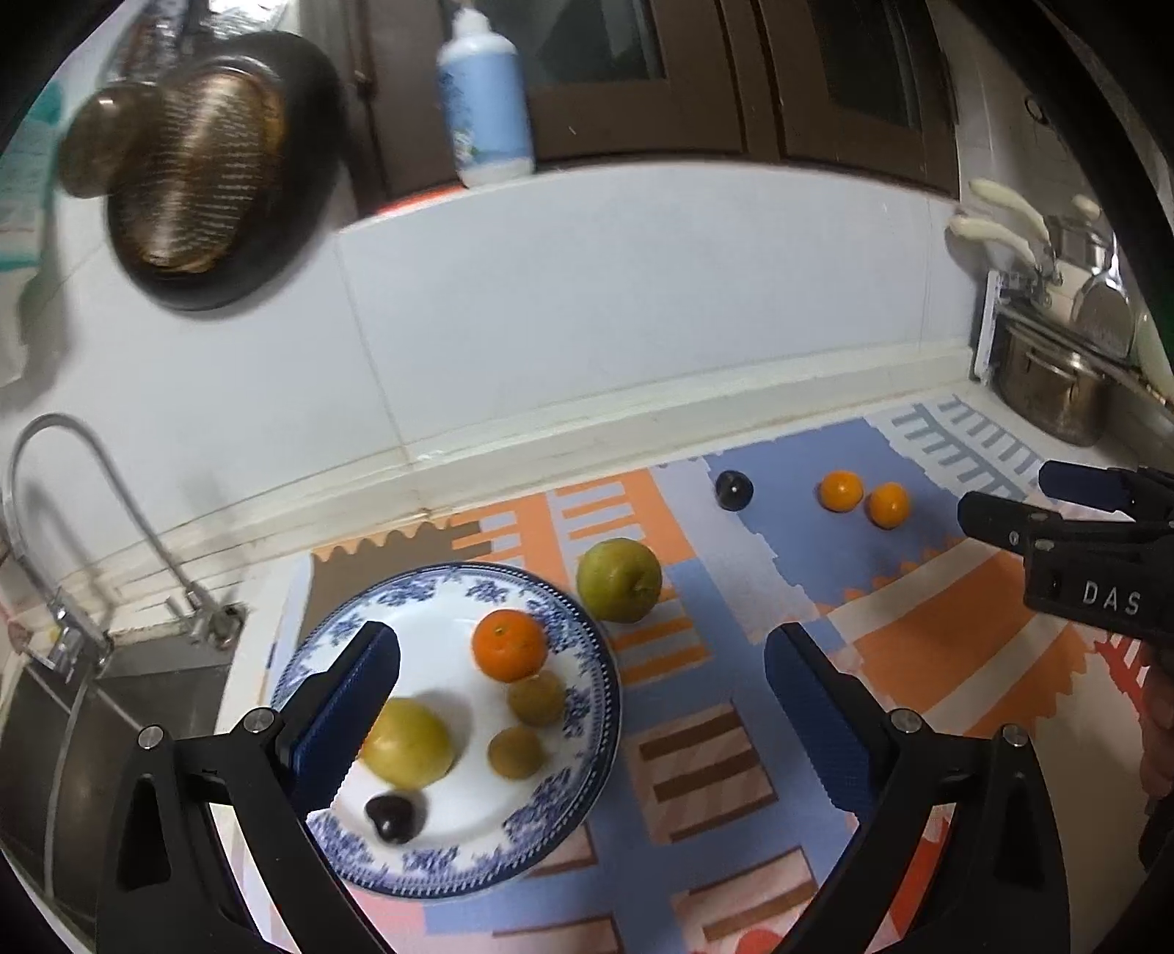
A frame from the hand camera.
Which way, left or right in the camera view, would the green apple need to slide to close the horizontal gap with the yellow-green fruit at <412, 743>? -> Left.
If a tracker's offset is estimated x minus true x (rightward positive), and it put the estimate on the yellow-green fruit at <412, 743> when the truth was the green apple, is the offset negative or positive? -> Negative.
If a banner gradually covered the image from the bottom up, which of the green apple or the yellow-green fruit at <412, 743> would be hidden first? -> The yellow-green fruit.
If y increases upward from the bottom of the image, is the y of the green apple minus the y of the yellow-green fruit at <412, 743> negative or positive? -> Positive.
